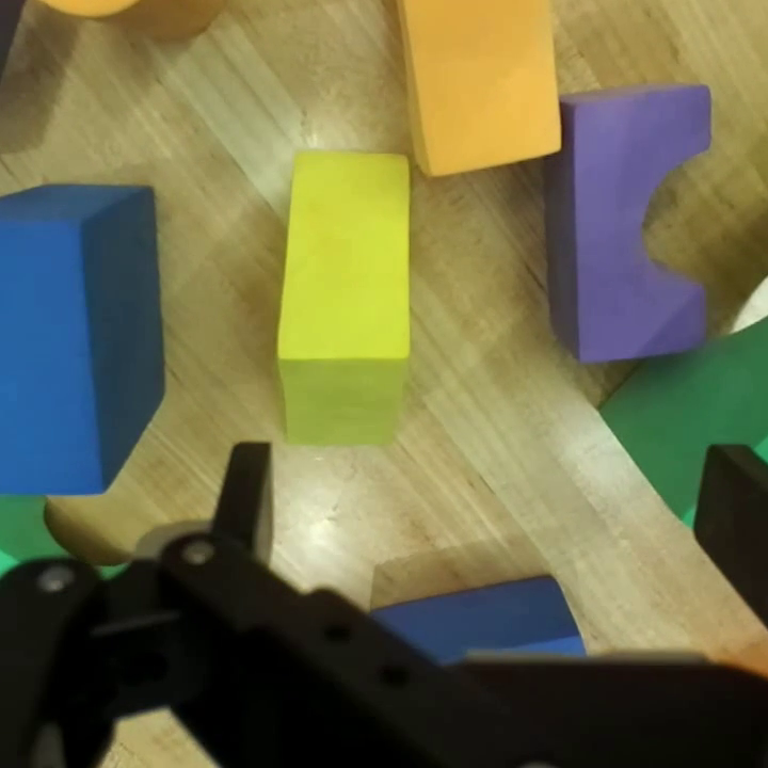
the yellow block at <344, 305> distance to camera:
229 millimeters
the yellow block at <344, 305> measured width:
37 millimeters
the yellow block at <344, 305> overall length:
99 millimeters
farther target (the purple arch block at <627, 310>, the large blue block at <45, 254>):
the purple arch block
